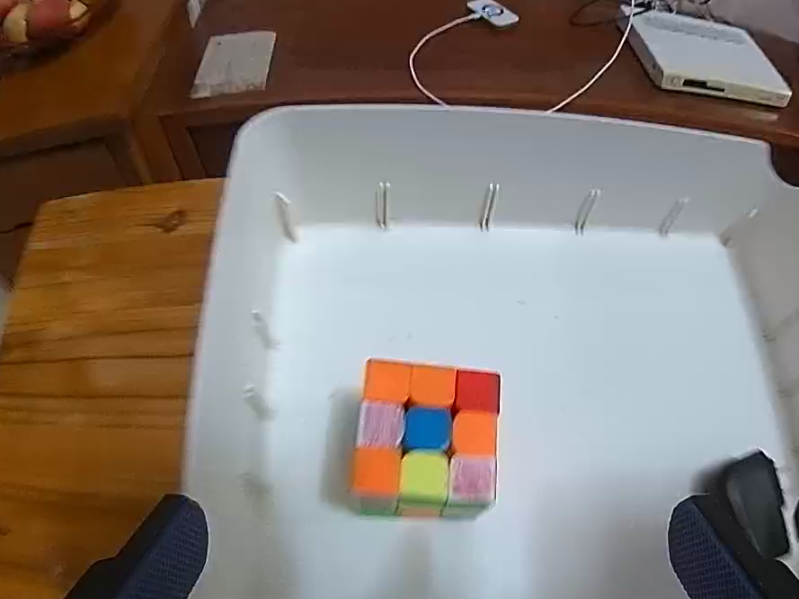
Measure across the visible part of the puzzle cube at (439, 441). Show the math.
Actual size: about 5.3 cm
Edges: (356, 436), (496, 445)
Size in pixels = sqrt((496 - 356)^2 + (445 - 436)^2) = 140 px
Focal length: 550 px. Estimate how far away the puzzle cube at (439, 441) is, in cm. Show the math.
Distance from the camera = focal length * actual size / size in pixels = 550 * 5.3 / 140 = 20.8 cm
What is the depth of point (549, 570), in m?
0.235
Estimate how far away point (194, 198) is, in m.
0.313
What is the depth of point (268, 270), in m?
0.274
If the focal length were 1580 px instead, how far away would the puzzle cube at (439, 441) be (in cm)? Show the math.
Distance from the camera = focal length * actual size / size in pixels = 1580 * 5.3 / 140 = 59.8 cm
